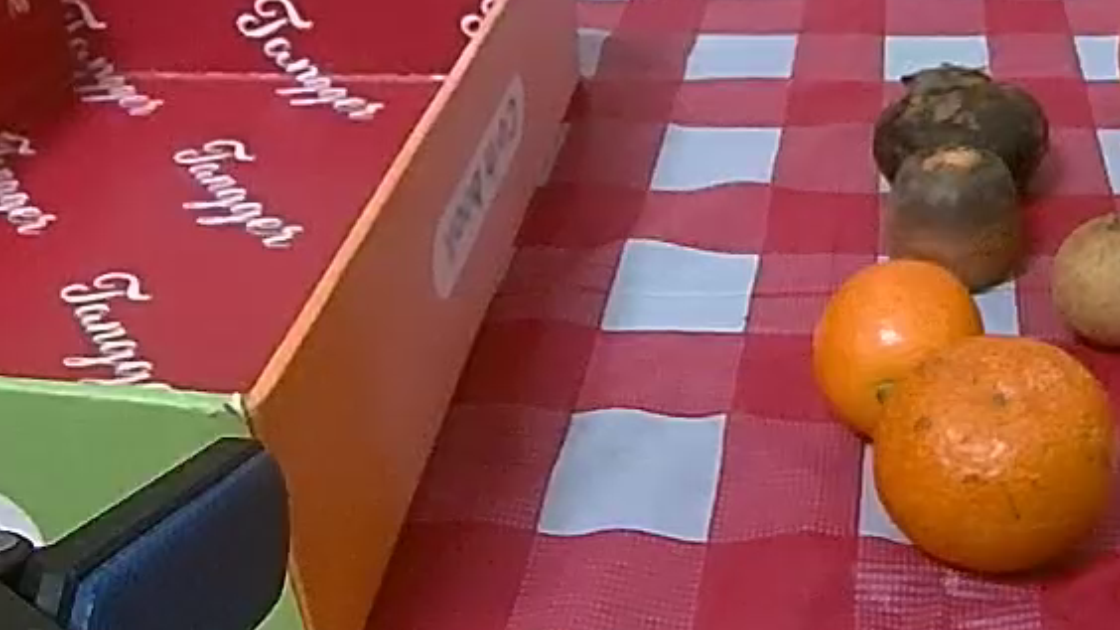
the largest orange @ (993, 450), width
38 mm
Estimate the camera's range to the largest orange @ (993, 450).
223 mm
Tell me the distance between the camera and the box.
369 mm
